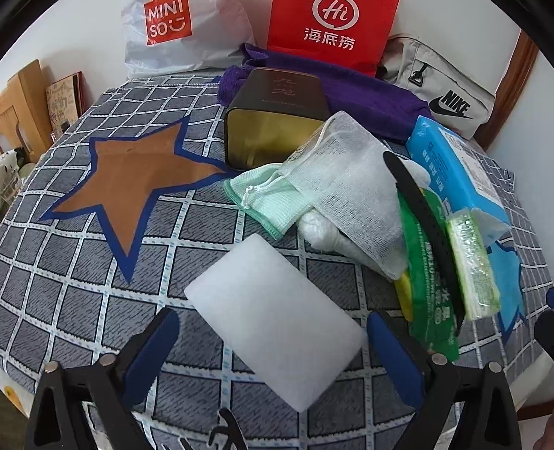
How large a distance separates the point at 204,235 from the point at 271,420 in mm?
123

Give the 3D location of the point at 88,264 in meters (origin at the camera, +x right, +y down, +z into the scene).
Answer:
(-0.136, 0.025, 0.124)

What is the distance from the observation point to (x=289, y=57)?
0.361 m

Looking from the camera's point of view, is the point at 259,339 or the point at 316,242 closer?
the point at 259,339

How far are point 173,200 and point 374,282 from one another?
16.1 cm

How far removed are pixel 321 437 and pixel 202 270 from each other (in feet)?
0.413

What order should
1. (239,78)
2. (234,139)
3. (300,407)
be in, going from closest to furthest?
(300,407) < (234,139) < (239,78)

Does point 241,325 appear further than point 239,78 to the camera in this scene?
No

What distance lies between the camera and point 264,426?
88mm

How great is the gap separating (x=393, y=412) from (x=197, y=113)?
34.1cm

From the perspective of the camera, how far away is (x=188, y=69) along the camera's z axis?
32.6 cm

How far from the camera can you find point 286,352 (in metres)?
0.091

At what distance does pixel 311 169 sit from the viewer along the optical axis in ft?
0.478

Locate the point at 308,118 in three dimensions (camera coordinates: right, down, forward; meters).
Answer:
(0.022, -0.076, 0.151)

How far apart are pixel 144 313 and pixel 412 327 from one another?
6.35 inches

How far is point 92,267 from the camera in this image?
124 mm

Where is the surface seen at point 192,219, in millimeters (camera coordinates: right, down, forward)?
(-60, -5, 157)

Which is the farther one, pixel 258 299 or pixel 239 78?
pixel 239 78

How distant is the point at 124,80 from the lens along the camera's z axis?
1.479 feet

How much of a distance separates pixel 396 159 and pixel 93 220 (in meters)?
0.226

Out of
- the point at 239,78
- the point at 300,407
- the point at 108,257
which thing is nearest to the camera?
the point at 300,407

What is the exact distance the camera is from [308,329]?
3.79 inches

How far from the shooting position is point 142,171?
0.179m
